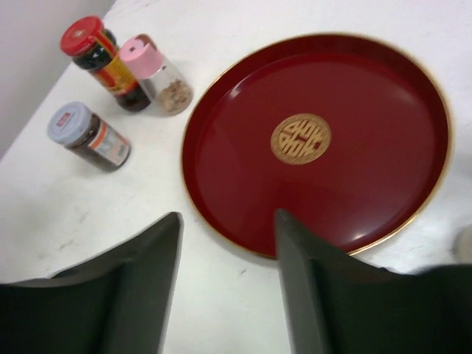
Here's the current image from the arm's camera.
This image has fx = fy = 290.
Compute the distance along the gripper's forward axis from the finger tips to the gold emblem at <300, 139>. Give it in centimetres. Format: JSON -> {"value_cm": 18.1}
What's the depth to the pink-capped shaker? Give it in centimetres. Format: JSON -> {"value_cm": 40.1}
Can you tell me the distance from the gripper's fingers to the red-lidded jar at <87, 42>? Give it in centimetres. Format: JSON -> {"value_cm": 34.5}
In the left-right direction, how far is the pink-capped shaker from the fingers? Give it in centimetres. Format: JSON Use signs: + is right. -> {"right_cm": -9.6}
